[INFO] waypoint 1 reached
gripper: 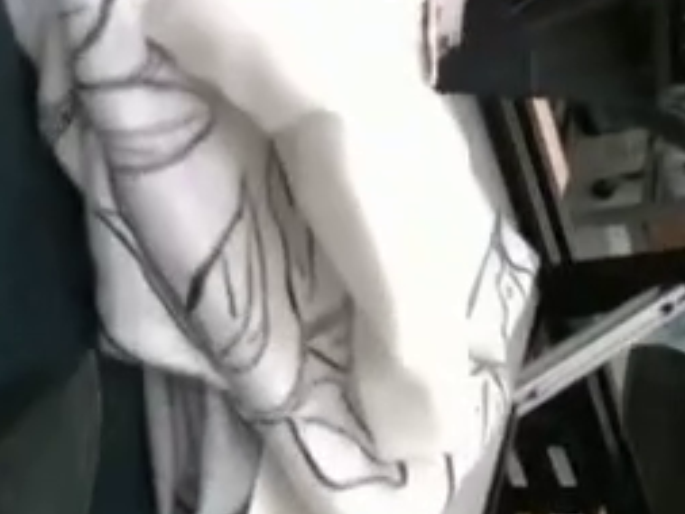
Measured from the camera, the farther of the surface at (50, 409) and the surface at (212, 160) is the surface at (212, 160).
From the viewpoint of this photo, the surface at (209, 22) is 0.16 m away.
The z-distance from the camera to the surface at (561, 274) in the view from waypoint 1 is 0.72 m.
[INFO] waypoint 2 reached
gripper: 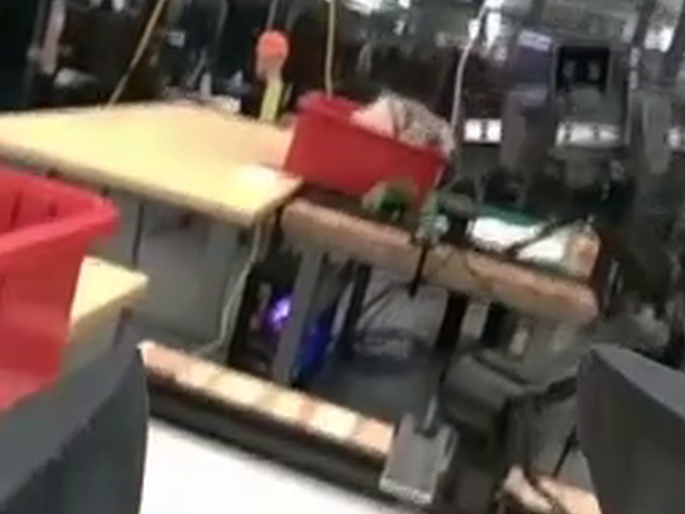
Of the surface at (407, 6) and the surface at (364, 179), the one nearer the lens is the surface at (364, 179).
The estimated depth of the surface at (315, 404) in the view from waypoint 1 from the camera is 0.20 m.
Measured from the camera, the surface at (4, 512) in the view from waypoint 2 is 0.07 m away.
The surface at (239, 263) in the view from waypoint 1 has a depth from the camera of 0.18 m.
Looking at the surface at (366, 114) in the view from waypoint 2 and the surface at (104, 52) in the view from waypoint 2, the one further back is the surface at (104, 52) in the view from waypoint 2.
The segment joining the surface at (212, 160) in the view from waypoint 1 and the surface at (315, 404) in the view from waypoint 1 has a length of 0.06 m.
